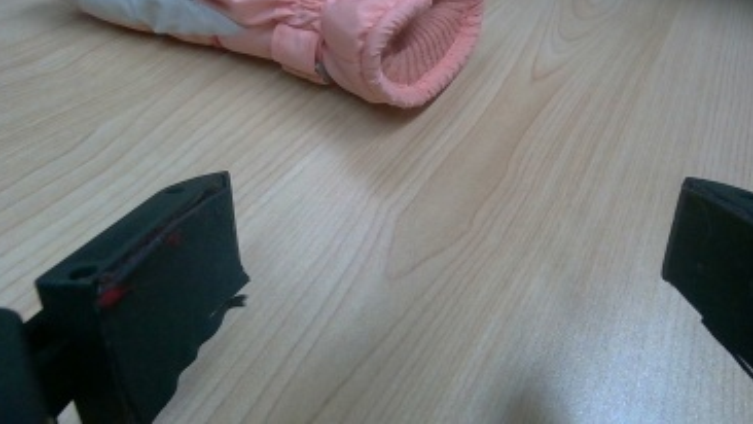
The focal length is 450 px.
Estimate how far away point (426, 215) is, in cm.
15.4
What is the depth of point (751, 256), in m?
0.071
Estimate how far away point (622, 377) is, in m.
0.120
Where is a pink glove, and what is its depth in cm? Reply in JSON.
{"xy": [365, 19], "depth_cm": 16.1}
